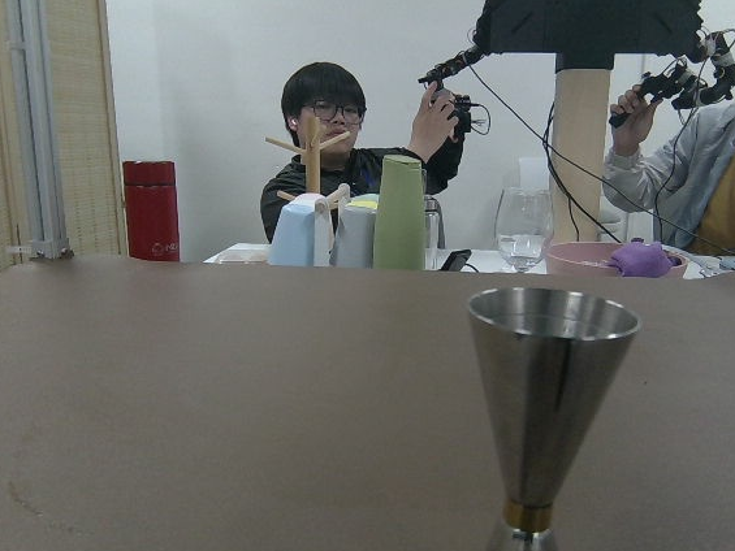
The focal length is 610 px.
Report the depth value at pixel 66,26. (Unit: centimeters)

162.5 centimeters.

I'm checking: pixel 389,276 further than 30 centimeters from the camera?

Yes.

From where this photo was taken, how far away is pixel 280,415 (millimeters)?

362 millimeters.

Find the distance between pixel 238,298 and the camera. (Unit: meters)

0.606 meters.

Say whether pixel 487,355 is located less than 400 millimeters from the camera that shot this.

Yes.

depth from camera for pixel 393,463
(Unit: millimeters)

310 millimeters.

